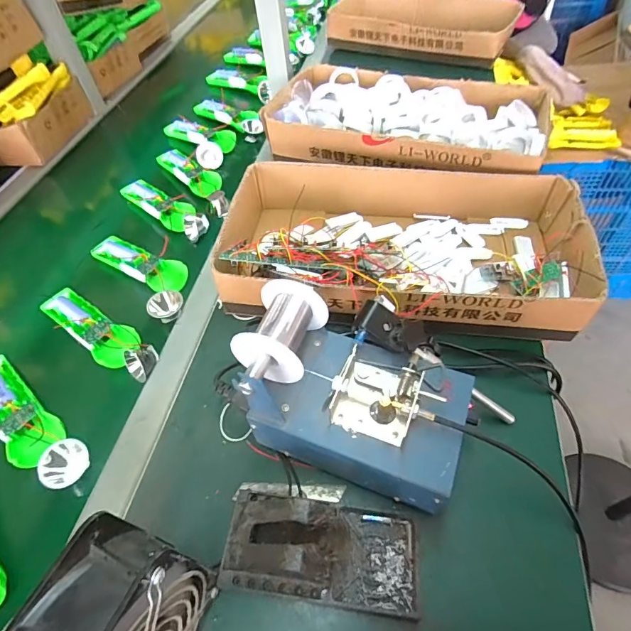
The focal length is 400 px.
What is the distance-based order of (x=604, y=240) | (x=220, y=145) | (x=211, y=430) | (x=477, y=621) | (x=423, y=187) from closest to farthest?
(x=477, y=621)
(x=211, y=430)
(x=423, y=187)
(x=220, y=145)
(x=604, y=240)

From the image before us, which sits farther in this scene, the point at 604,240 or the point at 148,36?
the point at 604,240

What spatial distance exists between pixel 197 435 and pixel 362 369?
0.608ft

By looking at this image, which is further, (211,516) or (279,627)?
(211,516)

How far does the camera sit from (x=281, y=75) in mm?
754

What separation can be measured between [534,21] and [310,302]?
6.612 feet

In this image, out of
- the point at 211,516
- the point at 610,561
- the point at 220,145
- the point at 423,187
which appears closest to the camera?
the point at 211,516

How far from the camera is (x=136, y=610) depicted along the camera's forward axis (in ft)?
0.713

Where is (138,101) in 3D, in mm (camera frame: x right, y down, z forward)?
(-473, -570, 1080)

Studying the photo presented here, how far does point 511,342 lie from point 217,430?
342 mm

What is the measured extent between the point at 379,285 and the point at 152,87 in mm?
1062

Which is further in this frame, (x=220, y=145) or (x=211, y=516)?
(x=220, y=145)

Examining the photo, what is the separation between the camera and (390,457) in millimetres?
327

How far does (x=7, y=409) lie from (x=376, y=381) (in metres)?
0.391

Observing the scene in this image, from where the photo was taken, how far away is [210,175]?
69.1 centimetres

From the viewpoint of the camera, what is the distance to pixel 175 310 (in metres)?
0.519

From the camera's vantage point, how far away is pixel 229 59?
1042mm

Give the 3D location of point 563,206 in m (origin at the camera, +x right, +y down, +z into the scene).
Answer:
(0.318, -0.140, 0.518)

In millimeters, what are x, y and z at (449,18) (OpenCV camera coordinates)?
(342, -758, 1034)

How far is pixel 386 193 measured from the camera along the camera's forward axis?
57.8 centimetres

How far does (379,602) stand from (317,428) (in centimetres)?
14.3

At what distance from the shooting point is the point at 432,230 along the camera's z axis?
576 millimetres

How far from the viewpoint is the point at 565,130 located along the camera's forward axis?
1.043 meters
